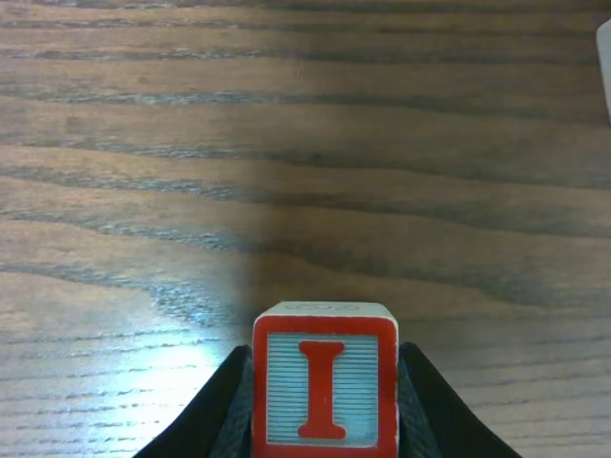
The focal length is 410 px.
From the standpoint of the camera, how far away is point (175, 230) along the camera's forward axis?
11.5 centimetres

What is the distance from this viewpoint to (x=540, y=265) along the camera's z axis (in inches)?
4.48

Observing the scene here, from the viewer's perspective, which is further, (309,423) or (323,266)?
(323,266)

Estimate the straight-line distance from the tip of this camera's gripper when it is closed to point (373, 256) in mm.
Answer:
37

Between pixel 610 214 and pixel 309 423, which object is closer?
pixel 309 423

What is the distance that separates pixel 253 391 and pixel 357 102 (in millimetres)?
78

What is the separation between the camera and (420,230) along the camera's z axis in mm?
114

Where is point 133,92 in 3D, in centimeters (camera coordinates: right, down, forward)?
(-4.7, -3.8, 11.4)

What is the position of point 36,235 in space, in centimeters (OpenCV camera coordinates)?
(-7.4, 0.2, 11.6)

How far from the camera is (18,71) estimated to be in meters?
0.114

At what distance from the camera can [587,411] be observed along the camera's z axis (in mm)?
115

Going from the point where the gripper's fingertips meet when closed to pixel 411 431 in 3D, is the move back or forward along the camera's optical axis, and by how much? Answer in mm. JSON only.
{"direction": "back", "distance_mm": 34}

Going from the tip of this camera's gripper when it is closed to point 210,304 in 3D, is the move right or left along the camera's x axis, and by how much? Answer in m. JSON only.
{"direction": "left", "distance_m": 0.029}

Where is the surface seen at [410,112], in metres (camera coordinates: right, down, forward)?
(0.029, -0.032, 0.113)

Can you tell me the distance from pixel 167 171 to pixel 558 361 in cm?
12.2

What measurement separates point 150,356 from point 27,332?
0.035 metres

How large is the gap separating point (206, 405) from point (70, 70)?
0.098 m

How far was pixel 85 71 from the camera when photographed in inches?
4.49

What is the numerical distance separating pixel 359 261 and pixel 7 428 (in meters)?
0.110

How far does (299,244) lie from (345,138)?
0.105ft

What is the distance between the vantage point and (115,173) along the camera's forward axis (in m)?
0.115

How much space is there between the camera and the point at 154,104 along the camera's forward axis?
0.374 ft

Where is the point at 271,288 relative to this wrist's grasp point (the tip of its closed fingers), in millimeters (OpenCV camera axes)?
(-12, -18, 20)

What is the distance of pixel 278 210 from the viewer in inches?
4.51

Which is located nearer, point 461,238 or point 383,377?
point 383,377
